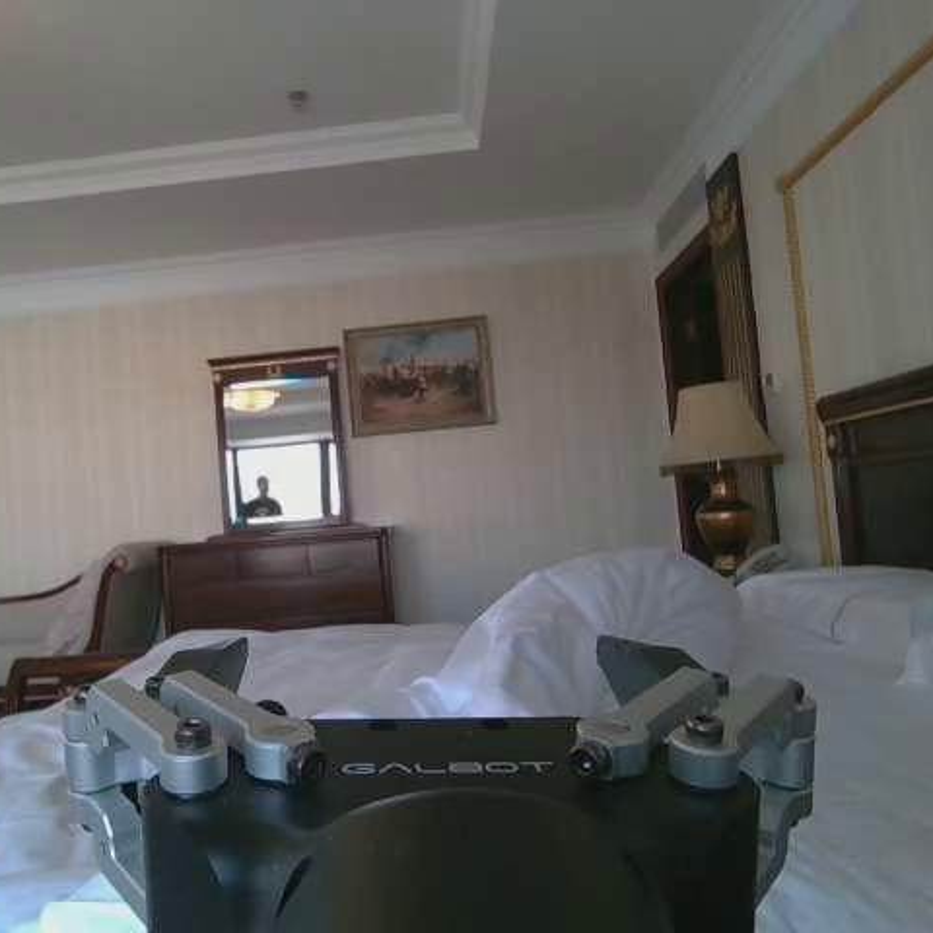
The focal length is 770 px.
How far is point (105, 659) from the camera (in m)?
2.315
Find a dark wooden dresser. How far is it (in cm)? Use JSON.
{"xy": [273, 582], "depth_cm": 376.8}
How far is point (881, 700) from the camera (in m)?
1.195
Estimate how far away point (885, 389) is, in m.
2.057
